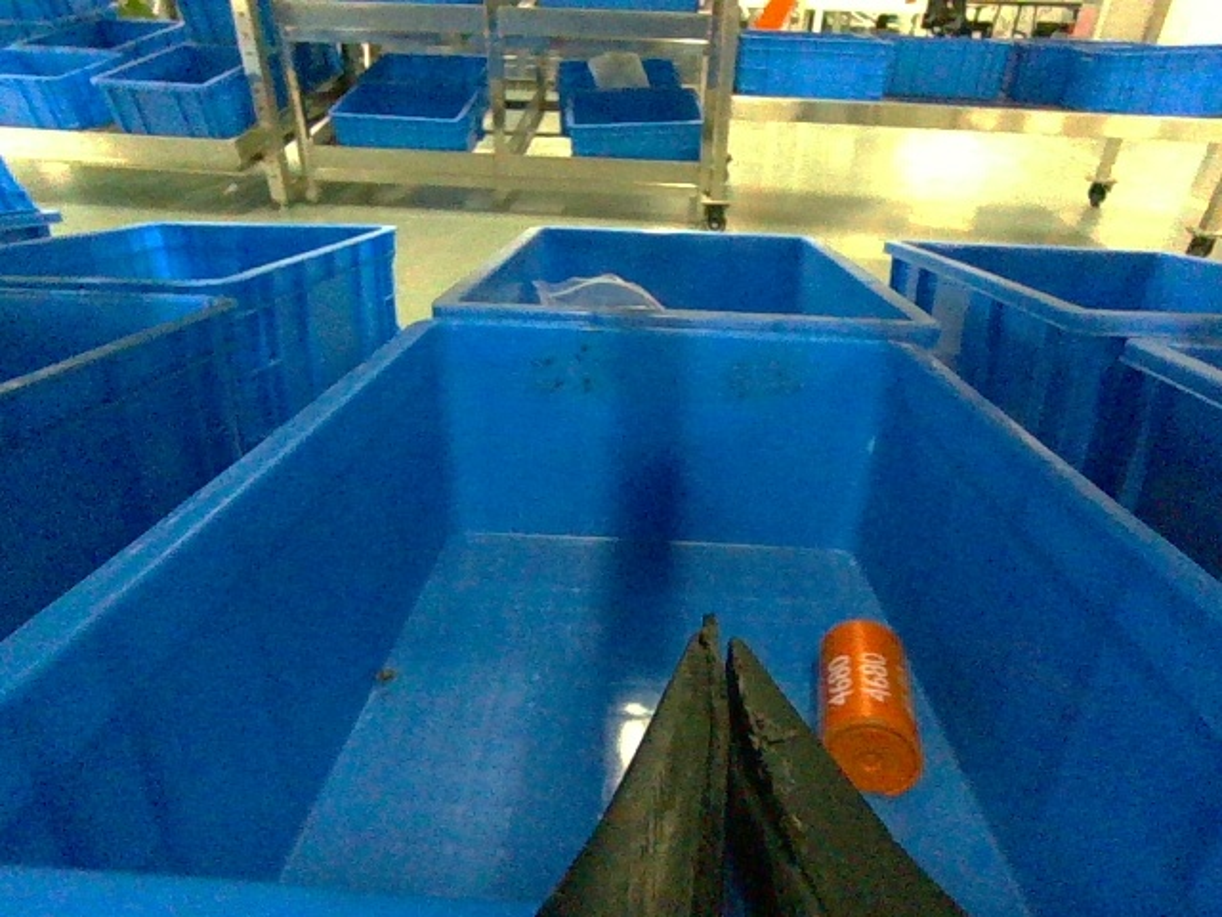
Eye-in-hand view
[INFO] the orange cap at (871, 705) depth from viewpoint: 13.7 in
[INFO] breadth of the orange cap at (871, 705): 1.7 in
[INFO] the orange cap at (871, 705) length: 3.4 in
